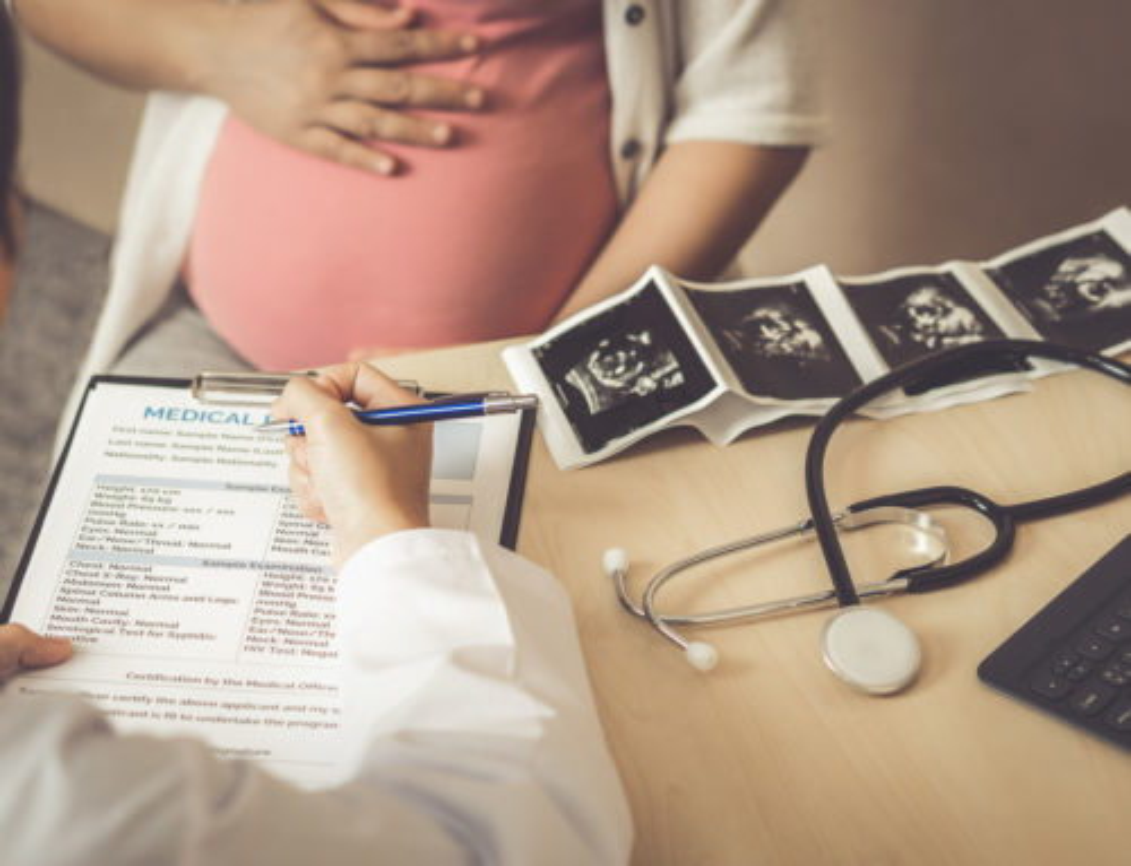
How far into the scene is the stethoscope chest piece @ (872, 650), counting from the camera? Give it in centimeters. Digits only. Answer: 55.8
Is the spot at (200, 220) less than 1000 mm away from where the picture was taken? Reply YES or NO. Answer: YES.
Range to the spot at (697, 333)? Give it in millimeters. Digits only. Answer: 673
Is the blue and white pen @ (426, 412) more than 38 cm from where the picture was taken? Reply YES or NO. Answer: YES.
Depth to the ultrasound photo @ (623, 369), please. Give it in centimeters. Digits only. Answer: 67.2
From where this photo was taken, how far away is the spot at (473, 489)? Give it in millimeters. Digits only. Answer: 626
